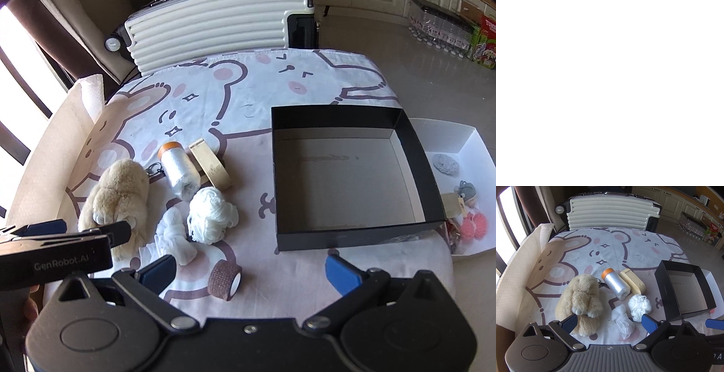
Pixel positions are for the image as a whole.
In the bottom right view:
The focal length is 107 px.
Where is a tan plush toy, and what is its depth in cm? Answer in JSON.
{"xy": [580, 300], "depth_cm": 21.6}
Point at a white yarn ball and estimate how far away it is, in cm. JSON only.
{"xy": [639, 307], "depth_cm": 24.9}
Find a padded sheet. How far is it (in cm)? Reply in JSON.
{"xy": [520, 275], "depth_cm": 25.9}
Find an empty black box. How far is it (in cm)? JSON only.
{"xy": [687, 290], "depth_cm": 33.0}
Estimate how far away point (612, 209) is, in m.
0.408
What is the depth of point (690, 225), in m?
0.882
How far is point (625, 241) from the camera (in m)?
0.451
